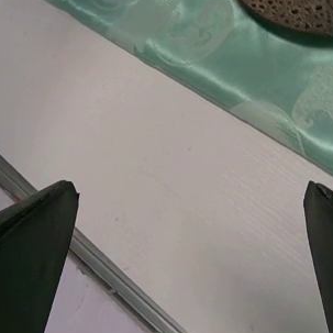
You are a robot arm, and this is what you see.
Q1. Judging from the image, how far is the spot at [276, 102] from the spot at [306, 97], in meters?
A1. 0.024 m

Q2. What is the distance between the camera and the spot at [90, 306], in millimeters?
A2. 429 mm

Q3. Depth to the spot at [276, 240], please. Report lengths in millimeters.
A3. 336 mm

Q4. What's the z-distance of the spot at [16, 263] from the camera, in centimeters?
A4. 10.8 cm

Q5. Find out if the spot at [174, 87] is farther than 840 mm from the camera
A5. no

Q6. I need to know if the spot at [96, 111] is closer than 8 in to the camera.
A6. no

